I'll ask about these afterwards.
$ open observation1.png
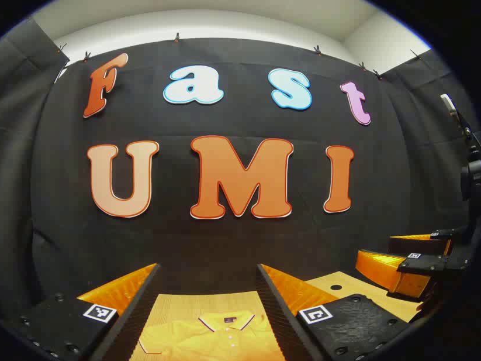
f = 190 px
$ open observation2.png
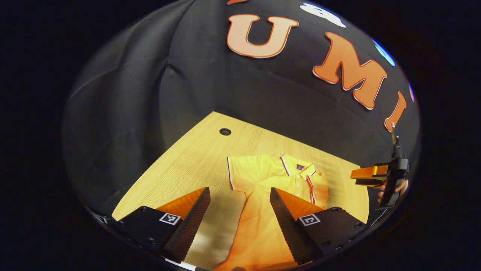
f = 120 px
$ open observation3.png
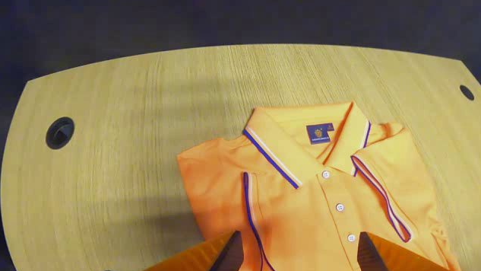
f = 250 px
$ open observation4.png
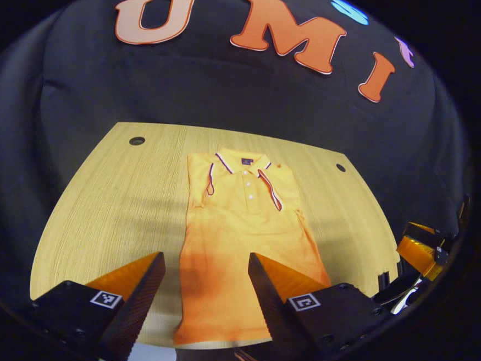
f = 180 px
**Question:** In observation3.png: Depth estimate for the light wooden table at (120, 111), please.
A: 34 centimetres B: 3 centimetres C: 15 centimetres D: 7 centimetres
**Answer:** A: 34 centimetres

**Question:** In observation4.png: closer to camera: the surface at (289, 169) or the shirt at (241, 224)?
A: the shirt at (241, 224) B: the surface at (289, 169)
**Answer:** A: the shirt at (241, 224)

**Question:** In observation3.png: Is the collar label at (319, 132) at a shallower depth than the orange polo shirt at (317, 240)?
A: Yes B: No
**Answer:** B: No

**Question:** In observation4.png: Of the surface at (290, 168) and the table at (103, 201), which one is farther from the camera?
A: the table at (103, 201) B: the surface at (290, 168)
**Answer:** B: the surface at (290, 168)

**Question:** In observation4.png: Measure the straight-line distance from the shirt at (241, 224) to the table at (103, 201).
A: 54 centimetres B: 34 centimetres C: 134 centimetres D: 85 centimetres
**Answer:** B: 34 centimetres

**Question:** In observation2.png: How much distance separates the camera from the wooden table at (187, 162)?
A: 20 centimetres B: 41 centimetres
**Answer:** B: 41 centimetres

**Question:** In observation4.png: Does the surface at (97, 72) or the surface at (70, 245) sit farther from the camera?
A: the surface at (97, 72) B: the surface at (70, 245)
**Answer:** A: the surface at (97, 72)

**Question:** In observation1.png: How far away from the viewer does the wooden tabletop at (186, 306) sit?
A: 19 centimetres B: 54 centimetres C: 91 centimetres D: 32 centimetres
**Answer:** B: 54 centimetres

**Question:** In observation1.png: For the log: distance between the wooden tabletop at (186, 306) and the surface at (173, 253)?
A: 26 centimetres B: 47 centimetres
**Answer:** A: 26 centimetres

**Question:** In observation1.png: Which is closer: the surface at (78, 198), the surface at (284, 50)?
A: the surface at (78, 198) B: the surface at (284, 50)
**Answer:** A: the surface at (78, 198)

